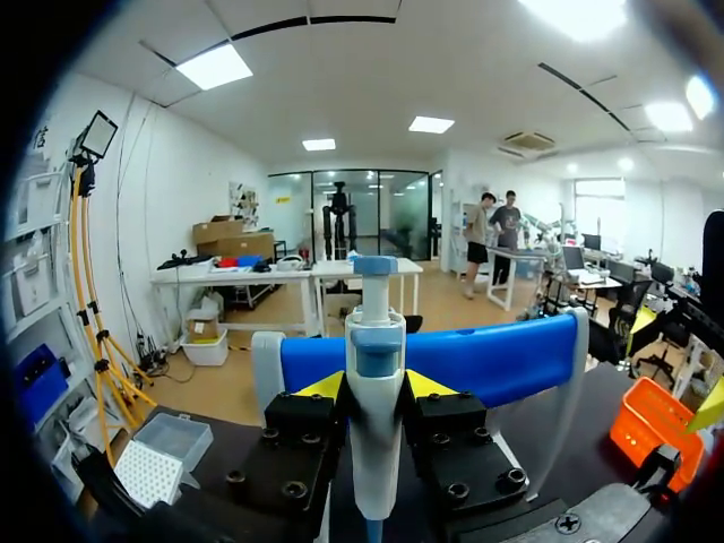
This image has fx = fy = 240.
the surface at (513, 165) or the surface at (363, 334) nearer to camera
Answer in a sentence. Between the surface at (513, 165) and the surface at (363, 334), the one more in the foreground is the surface at (363, 334).
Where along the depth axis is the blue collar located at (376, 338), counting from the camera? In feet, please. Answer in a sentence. The camera sees the blue collar located at (376, 338) at a depth of 0.3 feet.
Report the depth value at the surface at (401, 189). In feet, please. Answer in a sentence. The depth of the surface at (401, 189) is 18.0 feet.
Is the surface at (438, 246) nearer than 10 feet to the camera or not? nope
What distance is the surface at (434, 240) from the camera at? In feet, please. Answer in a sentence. Looking through the camera, the surface at (434, 240) is about 19.5 feet away.
